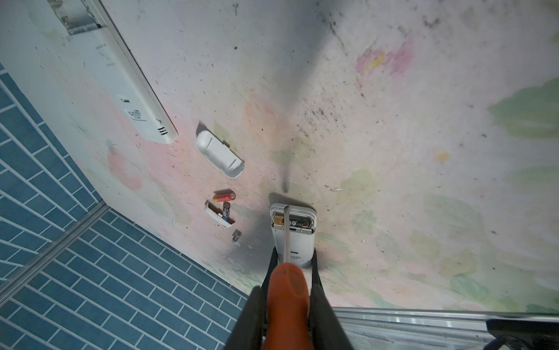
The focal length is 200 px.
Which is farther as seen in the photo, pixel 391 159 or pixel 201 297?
pixel 201 297

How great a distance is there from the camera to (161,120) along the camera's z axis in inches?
8.32

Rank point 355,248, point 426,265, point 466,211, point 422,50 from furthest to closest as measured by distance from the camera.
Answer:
point 355,248 > point 426,265 > point 466,211 > point 422,50

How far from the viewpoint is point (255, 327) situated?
0.069m

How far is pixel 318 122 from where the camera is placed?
148 mm

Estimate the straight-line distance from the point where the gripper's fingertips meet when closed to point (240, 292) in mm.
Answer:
898

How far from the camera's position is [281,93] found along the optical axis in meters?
0.144

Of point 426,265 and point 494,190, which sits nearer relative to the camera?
point 494,190

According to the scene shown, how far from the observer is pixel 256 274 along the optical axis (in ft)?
1.730

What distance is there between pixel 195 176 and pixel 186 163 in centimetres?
2.4

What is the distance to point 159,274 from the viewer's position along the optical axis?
2.559 ft

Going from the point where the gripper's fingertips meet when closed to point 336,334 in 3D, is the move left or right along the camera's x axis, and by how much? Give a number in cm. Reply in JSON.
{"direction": "right", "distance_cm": 1.8}

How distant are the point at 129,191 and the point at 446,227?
0.616 m

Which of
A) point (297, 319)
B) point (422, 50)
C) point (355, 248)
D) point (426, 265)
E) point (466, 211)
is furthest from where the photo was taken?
point (355, 248)

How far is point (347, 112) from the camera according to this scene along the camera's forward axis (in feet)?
0.439

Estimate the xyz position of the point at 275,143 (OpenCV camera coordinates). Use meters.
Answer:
(-0.008, -0.034, 0.181)

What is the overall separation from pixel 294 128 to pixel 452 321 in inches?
12.60

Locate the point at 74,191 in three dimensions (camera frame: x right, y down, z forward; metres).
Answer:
(-0.676, 0.024, 0.633)

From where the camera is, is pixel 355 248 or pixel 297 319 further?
pixel 355 248

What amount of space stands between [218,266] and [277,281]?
26.03 inches

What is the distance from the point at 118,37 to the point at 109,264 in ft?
2.815

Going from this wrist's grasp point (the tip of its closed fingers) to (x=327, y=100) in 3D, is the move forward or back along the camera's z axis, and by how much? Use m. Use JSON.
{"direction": "forward", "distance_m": 0.040}

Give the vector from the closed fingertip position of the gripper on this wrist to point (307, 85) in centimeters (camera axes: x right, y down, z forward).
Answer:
(1.7, -11.2, 3.9)

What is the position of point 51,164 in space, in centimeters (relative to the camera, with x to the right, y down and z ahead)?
(-60.7, -4.8, 51.3)

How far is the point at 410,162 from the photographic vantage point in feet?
0.458

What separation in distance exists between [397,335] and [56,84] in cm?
67.7

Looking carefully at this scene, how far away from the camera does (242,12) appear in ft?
0.392
